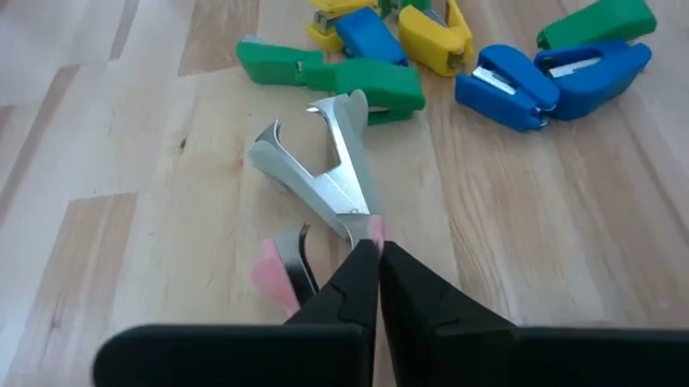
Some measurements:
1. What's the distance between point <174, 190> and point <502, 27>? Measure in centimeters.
The estimated distance from point <502, 27> to point <174, 190> is 18.1 cm.
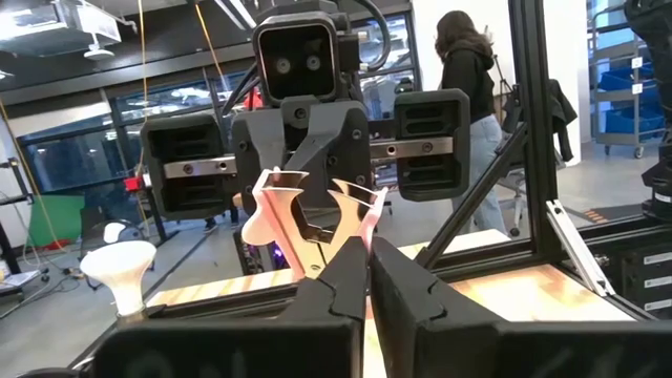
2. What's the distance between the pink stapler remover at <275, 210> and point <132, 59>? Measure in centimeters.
The estimated distance from point <132, 59> to the pink stapler remover at <275, 210> is 483.9 cm.
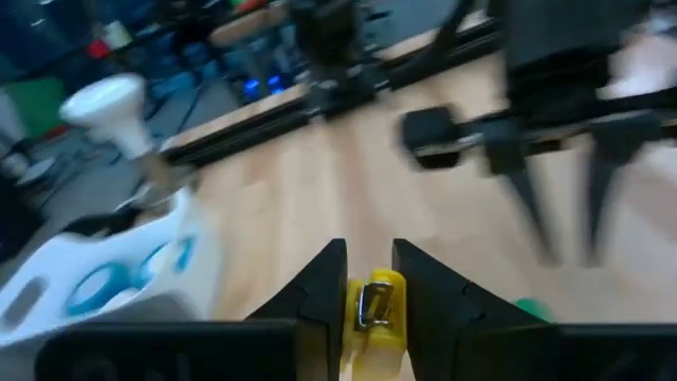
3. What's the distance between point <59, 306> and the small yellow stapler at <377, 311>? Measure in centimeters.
The estimated distance from the small yellow stapler at <377, 311> to point <59, 306> is 43.1 cm.
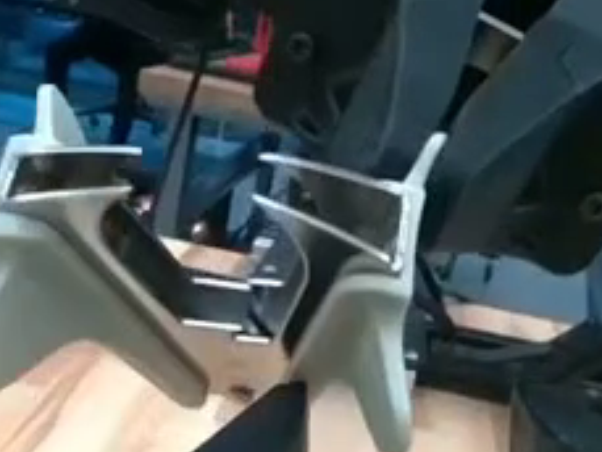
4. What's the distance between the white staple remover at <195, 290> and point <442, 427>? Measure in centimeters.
The estimated distance from point <442, 427> to the white staple remover at <195, 290> is 39.5 cm.
